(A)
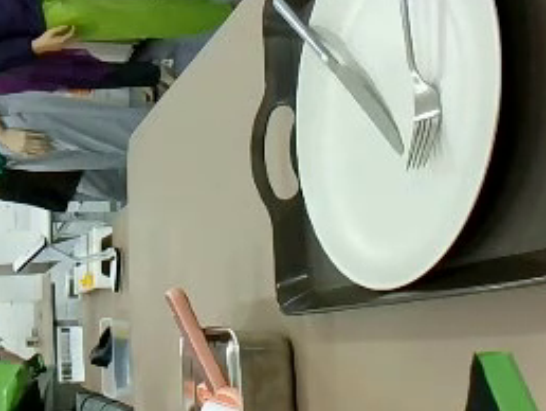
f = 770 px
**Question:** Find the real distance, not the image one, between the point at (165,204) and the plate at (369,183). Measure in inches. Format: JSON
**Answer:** {"value_in": 23.6}

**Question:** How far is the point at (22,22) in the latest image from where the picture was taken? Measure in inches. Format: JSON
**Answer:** {"value_in": 94.1}

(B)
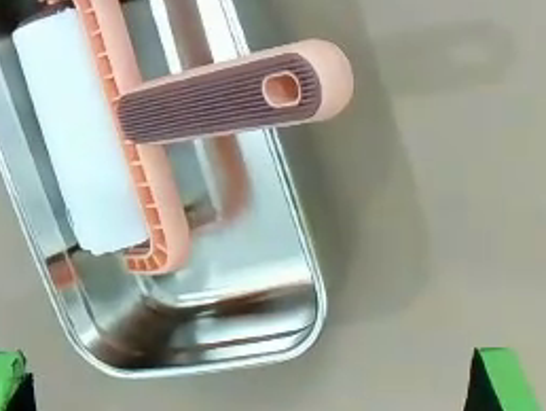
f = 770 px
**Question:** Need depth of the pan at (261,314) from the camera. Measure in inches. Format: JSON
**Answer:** {"value_in": 13.0}

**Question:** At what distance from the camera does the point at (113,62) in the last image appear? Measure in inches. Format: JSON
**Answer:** {"value_in": 11.3}

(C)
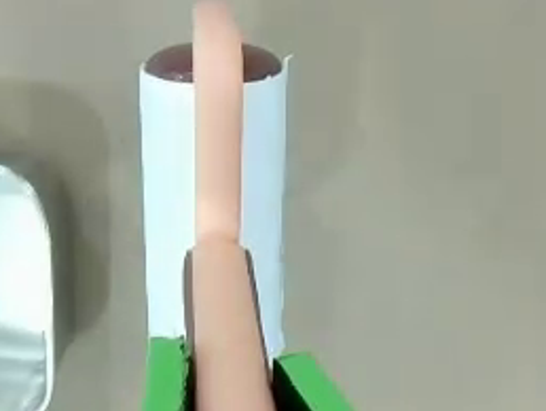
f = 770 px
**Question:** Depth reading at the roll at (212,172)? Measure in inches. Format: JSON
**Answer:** {"value_in": 7.3}

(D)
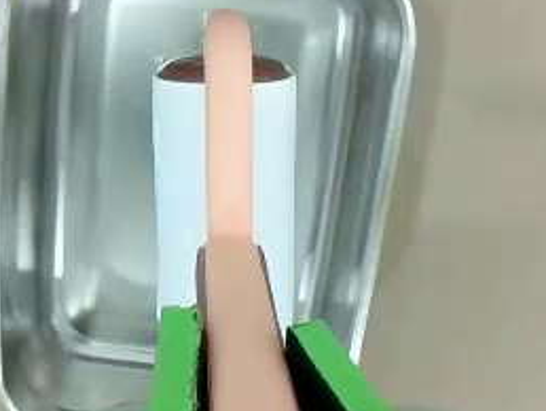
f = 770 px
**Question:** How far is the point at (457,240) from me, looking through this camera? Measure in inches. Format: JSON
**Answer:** {"value_in": 12.0}

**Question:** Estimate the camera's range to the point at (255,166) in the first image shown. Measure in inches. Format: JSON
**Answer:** {"value_in": 29.5}

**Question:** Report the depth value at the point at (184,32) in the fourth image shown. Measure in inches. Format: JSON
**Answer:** {"value_in": 10.9}

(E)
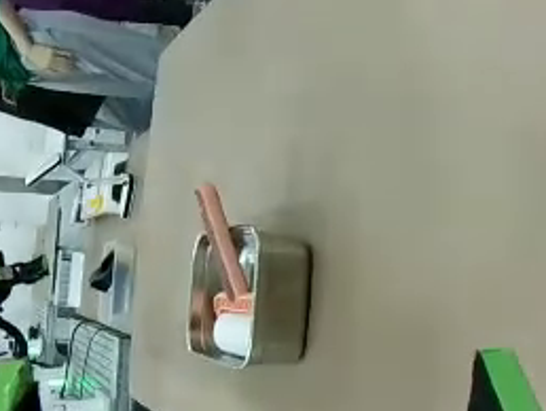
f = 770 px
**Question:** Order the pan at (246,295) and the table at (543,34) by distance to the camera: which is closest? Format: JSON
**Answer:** {"value": "table"}

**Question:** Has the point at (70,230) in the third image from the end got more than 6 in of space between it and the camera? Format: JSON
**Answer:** {"value": true}

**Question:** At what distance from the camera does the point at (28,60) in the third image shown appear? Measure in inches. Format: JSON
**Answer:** {"value_in": 13.7}

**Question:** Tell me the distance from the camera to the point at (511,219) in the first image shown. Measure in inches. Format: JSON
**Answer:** {"value_in": 16.3}

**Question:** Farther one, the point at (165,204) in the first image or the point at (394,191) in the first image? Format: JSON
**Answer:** {"value": "point at (165,204) in the first image"}

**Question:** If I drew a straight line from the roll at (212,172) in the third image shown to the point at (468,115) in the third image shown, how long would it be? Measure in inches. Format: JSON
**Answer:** {"value_in": 7.7}

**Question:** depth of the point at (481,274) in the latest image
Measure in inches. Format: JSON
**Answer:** {"value_in": 18.1}

